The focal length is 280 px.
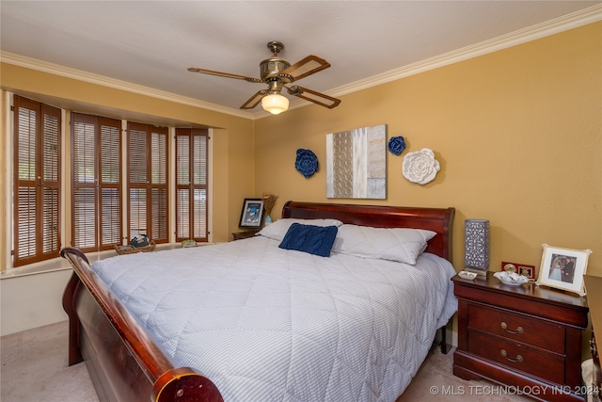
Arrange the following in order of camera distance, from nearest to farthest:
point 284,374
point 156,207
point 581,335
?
point 284,374 → point 581,335 → point 156,207

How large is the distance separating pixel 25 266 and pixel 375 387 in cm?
347

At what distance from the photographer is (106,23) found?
2.04m

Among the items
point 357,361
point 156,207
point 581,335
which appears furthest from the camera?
point 156,207

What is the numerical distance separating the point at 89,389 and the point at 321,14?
3022 mm

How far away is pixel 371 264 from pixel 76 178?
11.5ft

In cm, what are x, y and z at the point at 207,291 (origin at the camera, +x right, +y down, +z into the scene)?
(-50, 48, 148)

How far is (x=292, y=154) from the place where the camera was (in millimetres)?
3830

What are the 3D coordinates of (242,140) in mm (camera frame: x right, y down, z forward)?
(-908, -930, 4293)

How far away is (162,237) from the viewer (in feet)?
13.2

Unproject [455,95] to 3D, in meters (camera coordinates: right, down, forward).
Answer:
(1.37, -0.93, 2.46)

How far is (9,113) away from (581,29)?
4.78 meters

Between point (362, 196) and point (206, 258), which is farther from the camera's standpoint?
point (362, 196)

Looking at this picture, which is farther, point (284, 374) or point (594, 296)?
point (594, 296)

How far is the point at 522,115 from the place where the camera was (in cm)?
213

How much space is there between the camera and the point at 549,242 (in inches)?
79.5

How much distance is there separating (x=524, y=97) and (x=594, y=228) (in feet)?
3.41

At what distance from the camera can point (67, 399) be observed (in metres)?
1.81

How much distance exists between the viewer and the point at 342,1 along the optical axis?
5.88 feet

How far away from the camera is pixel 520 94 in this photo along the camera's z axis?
7.02 ft

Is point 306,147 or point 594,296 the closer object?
point 594,296

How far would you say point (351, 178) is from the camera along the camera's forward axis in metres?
3.16

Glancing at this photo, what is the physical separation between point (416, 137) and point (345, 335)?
2.11 meters
